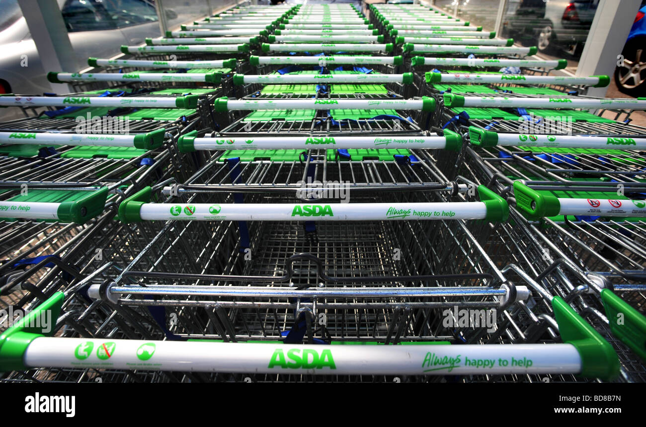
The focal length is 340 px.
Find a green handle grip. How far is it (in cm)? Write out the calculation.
Position in the image: (535, 202)
Endpoints: (514, 192), (558, 213)
Size in pixels = √((558 - 514)² + (213 - 192)²) = 49 px
True size ≈ 5.9 cm
Depth = focal length · true size / size in pixels = 340 · 5.9 / 49 = 40.9 cm
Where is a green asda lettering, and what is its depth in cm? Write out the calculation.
Position in the image: (302, 359)
Endpoints: (271, 358), (333, 359)
Size in pixels = √((333 - 271)² + (359 - 358)²) = 62 px
True size ≈ 5.3 cm
Depth = focal length · true size / size in pixels = 340 · 5.3 / 62 = 29.1 cm
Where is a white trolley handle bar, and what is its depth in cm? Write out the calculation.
Position in the image: (302, 356)
Endpoints: (23, 356), (581, 364)
Size in pixels = √((581 - 23)² + (364 - 356)²) = 558 px
True size ≈ 47.6 cm
Depth = focal length · true size / size in pixels = 340 · 47.6 / 558 = 29.0 cm
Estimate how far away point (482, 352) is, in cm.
28.9
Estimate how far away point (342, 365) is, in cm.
29.0
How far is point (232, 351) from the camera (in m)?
0.292
